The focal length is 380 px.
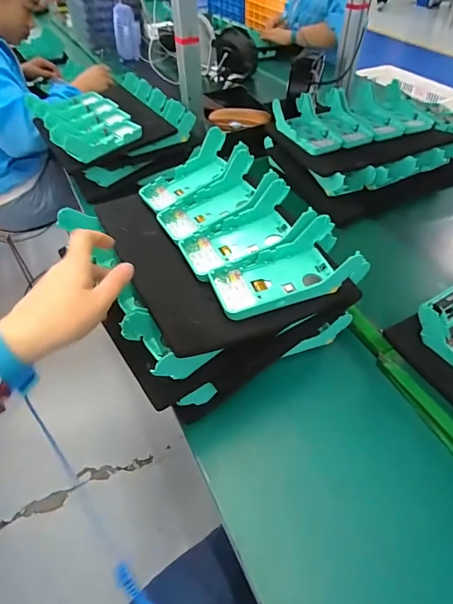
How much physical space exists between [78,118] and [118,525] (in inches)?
43.57

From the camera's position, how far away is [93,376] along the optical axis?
1.218m

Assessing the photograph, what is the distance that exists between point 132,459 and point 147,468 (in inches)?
2.23

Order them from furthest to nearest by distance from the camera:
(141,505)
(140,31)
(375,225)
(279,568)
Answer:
1. (140,31)
2. (141,505)
3. (375,225)
4. (279,568)

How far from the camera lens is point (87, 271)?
0.359 m

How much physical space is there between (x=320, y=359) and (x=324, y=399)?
0.057 meters

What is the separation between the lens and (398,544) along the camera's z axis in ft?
1.506

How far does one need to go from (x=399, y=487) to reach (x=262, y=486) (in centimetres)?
17.8

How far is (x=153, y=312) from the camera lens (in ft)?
1.401

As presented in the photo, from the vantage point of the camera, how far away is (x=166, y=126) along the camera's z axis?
0.831 m

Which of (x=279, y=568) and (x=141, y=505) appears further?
(x=141, y=505)

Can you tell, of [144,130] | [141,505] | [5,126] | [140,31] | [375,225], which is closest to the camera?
[375,225]

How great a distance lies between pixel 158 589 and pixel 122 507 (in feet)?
2.150

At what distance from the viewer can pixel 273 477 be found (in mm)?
526

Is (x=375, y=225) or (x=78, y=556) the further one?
(x=78, y=556)

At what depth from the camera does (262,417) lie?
0.545 metres

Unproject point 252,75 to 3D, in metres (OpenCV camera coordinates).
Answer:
(0.093, -0.798, 1.330)

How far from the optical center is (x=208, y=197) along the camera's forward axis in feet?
1.893

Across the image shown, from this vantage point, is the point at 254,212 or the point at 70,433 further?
the point at 70,433

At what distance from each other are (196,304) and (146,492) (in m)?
0.924

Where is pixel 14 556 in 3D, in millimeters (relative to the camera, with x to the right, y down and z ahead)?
(-573, 688, 1018)

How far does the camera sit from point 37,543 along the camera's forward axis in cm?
104.2

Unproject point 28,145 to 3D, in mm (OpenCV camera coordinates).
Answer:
(-545, -430, 1036)
